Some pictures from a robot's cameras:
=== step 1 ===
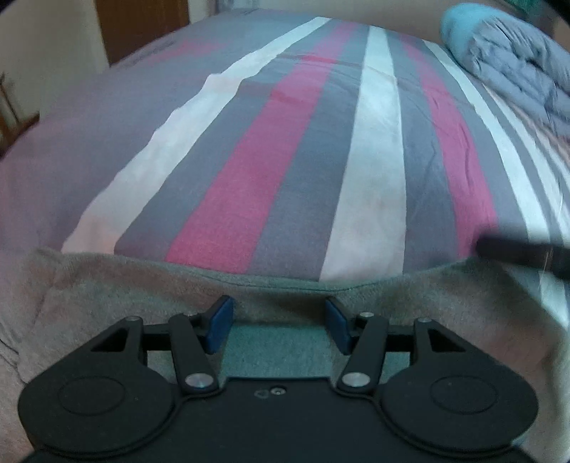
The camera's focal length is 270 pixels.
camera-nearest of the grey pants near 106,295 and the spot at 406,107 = grey pants near 106,295
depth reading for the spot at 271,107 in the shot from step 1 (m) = 0.254
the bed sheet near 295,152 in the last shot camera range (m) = 0.211
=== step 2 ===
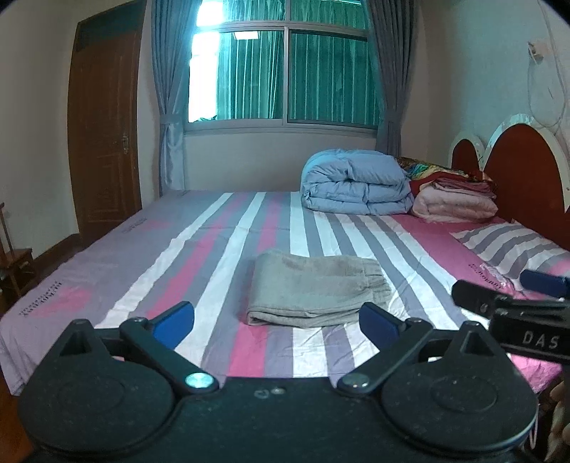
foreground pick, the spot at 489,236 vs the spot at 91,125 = spot at 489,236
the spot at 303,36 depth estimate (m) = 1.636
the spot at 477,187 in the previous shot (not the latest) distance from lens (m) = 0.200
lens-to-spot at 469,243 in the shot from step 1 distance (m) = 0.164
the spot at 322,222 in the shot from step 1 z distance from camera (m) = 0.172
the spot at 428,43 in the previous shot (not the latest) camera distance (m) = 0.623
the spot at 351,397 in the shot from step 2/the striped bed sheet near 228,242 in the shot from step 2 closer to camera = spot at 351,397 in the shot from step 2
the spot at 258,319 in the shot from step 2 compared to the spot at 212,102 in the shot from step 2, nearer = spot at 258,319 in the shot from step 2
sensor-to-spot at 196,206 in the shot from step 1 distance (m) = 0.177
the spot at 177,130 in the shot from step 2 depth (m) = 1.728
